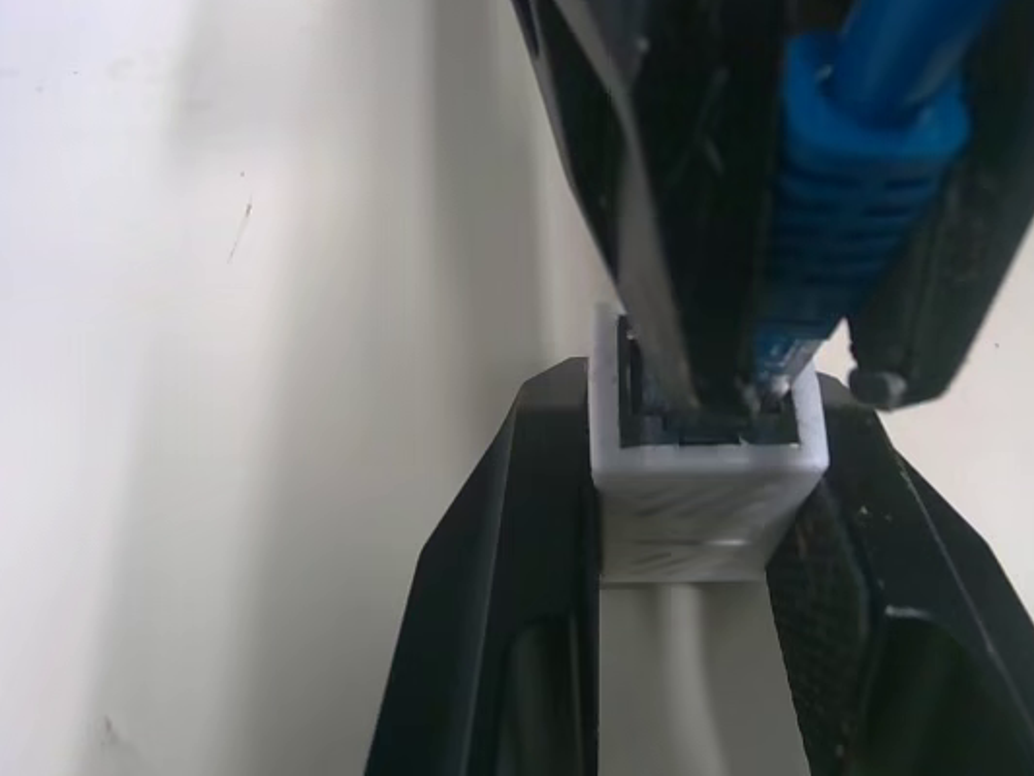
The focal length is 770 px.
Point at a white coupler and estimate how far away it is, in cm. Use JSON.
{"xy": [707, 497], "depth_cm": 7.0}
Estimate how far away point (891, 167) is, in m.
0.048
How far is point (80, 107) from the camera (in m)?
0.126
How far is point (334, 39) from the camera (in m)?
0.136
